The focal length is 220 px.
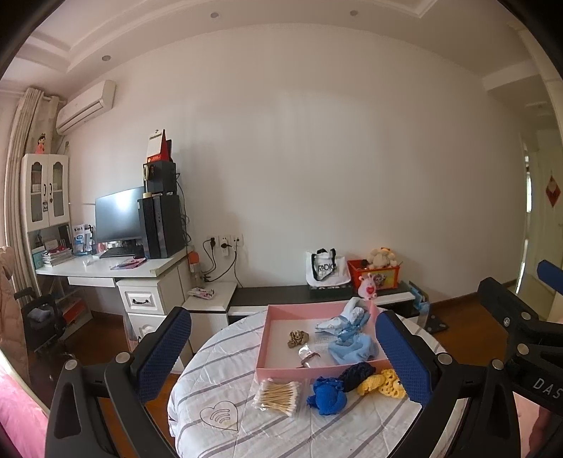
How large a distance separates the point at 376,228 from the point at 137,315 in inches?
69.54

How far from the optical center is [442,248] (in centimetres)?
162.7

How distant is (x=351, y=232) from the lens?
1.602 meters

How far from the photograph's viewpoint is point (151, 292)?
106.7cm

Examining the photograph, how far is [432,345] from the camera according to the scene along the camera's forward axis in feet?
1.282

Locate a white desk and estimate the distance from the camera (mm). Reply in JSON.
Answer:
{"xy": [114, 274], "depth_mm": 1057}

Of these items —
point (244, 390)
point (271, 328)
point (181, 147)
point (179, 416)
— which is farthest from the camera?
point (181, 147)

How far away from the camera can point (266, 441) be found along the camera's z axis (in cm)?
21.9

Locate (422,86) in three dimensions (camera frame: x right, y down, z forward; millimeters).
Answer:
(1272, -1352, 1437)

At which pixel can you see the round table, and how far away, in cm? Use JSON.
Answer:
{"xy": [217, 375], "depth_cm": 37.2}

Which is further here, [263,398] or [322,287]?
[322,287]

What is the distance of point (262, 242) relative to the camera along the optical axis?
5.266ft

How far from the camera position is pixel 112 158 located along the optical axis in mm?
1534

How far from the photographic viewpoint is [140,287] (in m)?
1.059

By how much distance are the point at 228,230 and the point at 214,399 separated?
1346mm

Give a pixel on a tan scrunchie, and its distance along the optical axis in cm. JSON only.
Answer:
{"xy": [298, 338], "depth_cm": 48.4}

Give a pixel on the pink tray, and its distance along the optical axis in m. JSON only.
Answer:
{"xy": [278, 373], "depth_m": 0.356}

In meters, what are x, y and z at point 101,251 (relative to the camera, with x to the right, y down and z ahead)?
(-1.642, 0.154, 1.543)

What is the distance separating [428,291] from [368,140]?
1421 millimetres

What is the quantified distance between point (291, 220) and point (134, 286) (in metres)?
1.121

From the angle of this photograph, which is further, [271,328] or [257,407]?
[271,328]

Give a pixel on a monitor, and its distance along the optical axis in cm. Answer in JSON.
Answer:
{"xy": [119, 215], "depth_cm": 145.0}
